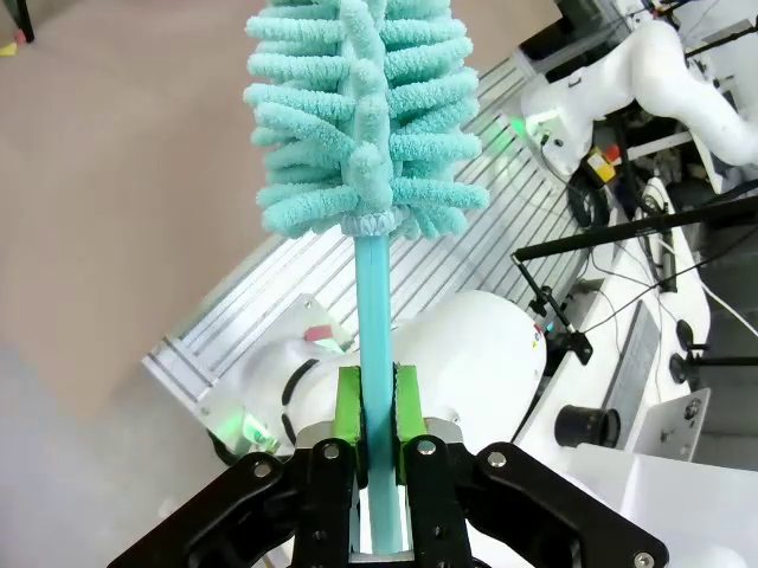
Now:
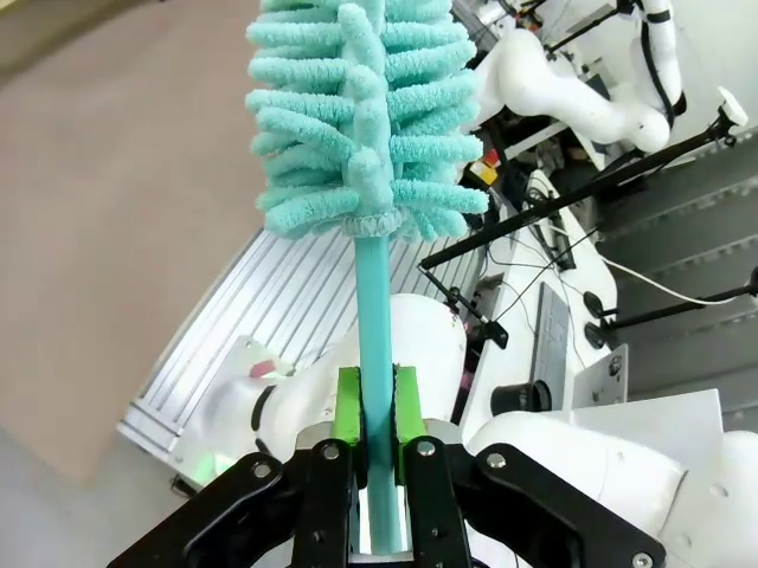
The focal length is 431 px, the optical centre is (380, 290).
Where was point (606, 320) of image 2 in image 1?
[694, 354]
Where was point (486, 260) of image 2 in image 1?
[586, 263]
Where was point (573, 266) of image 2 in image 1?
[674, 290]
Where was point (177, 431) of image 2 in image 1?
[211, 381]
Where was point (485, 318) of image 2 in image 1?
[572, 327]
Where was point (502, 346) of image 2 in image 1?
[584, 361]
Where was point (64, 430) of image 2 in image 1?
[79, 361]
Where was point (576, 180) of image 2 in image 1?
[690, 199]
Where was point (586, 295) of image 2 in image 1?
[680, 323]
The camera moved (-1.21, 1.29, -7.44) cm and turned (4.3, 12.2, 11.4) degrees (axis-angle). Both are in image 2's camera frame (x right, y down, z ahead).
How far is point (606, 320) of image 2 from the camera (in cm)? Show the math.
Same point in image 1: (694, 354)
Lens distortion: too large to triangulate
Depth by eye ≈ 131.9 cm
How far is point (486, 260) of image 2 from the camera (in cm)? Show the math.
Same point in image 1: (586, 263)
Lens distortion: too large to triangulate
Depth by eye ≈ 109.4 cm
